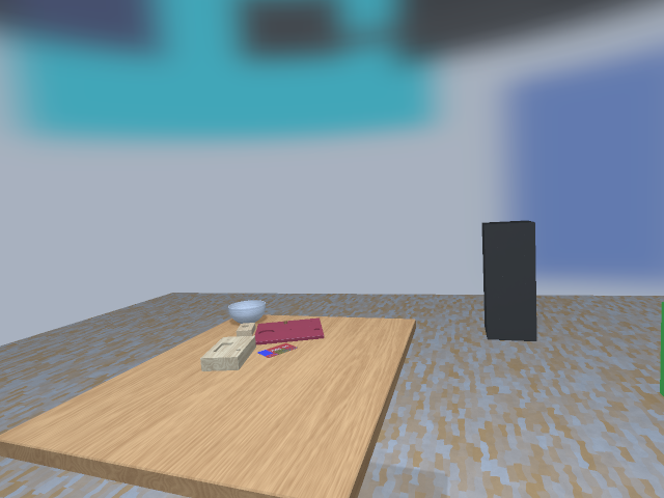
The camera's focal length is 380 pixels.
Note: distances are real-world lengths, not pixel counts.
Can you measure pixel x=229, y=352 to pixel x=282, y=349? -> 13.7 centimetres
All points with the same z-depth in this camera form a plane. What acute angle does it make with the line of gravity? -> 6 deg
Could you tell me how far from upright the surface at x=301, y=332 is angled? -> 89 deg
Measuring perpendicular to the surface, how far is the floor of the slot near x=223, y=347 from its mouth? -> 0.6 centimetres
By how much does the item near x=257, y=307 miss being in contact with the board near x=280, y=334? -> 2.2 centimetres
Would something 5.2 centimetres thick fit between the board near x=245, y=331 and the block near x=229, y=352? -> yep
